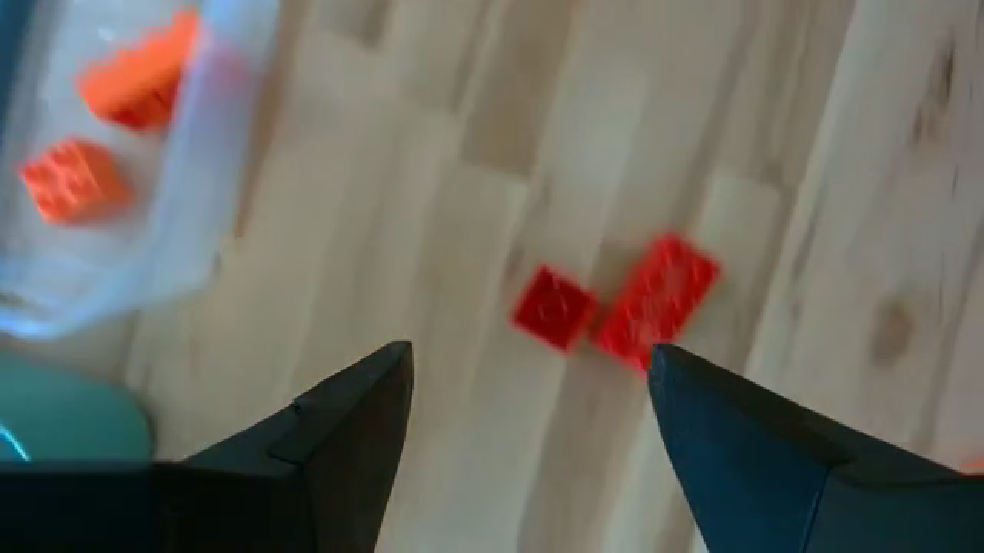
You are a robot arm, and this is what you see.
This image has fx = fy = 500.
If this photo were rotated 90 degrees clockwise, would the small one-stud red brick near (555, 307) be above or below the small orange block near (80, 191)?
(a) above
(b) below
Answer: (b)
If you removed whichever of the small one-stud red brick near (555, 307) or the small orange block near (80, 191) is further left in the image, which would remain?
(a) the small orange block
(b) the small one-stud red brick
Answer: (b)
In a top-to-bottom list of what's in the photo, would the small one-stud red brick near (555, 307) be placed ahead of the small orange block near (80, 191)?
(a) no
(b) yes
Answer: (a)
